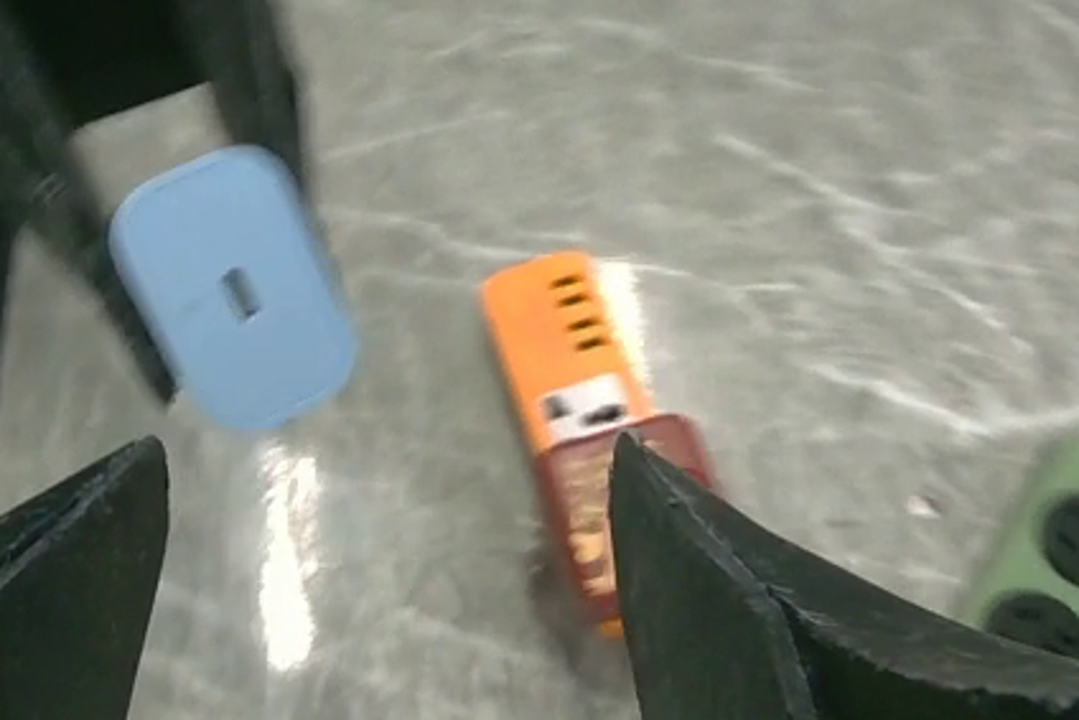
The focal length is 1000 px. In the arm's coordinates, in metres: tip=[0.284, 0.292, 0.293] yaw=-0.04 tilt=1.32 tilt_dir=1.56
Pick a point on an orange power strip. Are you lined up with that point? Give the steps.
Orange power strip: pixel (578, 390)
Spot straight below the gripper: (505, 682)
Error right in the picture ≈ 0.036 m
Error up in the picture ≈ 0.111 m
Picture right, in the arm's axes = (cos(yaw), sin(yaw)) = (cos(-0.04), sin(-0.04)) = (0.999, -0.040)
Picture up, in the arm's axes = (-sin(yaw), cos(yaw)) = (0.040, 0.999)
Move = error right · picture right + error up · picture up = 0.036 · (0.999, -0.040) + 0.111 · (0.040, 0.999) = (0.040, 0.109) m
New position = tip + move = (0.284, 0.292) + (0.040, 0.109) = (0.324, 0.401) m
Length of the move = √(0.040² + 0.109²) = 0.116 m
Lined up (within 0.02 m)? 0.116 ≥ 0.02, so no
